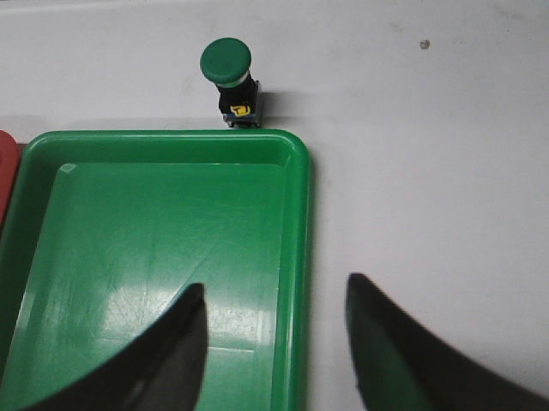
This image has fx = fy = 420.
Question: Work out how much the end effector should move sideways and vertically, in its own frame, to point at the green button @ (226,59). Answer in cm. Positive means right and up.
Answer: -4, 6

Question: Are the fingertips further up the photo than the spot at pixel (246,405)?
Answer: yes

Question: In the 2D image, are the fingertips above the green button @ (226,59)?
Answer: no

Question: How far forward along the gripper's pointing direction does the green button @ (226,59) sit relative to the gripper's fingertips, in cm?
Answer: 23

